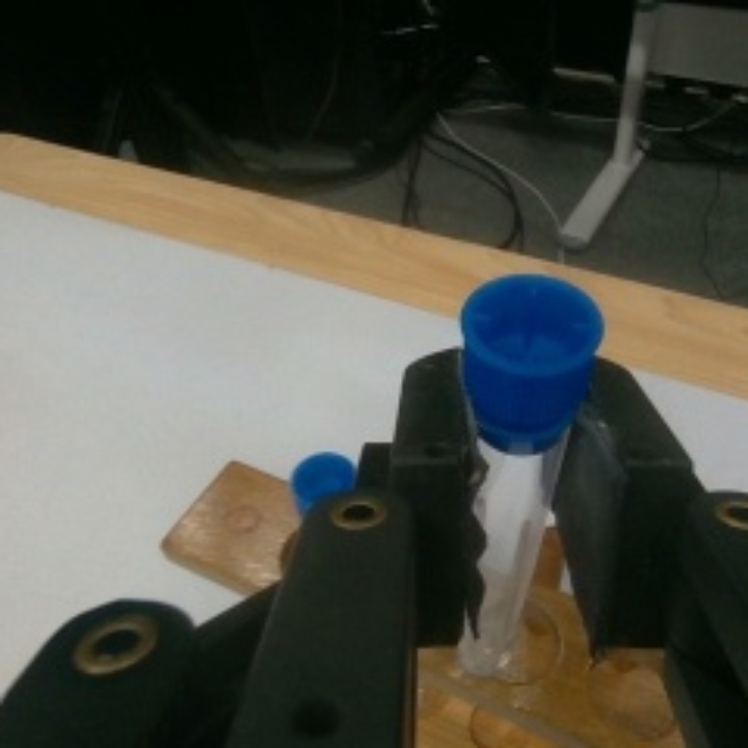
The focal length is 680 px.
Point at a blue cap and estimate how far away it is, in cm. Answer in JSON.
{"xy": [531, 319], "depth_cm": 7.9}
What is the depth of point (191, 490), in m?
0.315
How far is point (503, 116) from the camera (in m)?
1.946
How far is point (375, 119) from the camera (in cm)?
164.5
